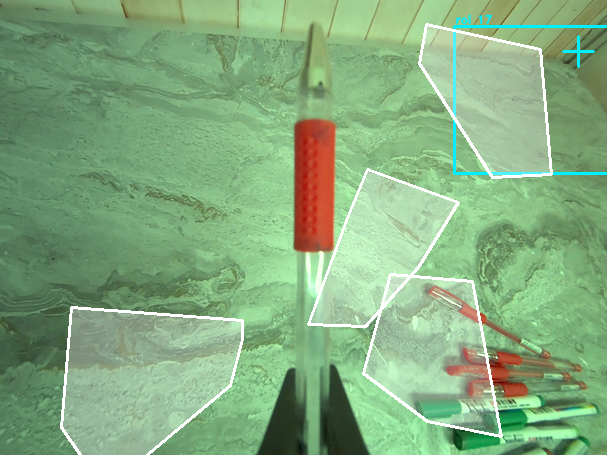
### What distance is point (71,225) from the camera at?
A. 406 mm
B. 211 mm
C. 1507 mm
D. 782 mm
B

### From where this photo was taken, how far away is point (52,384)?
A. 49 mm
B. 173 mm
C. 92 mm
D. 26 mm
B

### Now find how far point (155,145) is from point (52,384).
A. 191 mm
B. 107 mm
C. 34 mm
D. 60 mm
A

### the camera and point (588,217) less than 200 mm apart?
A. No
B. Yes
A

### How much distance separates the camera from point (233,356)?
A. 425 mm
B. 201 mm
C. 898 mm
B

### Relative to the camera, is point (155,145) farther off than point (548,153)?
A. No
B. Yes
A

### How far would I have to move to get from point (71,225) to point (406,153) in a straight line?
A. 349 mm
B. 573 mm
A

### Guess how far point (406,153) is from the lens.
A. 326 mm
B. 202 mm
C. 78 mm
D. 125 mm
A

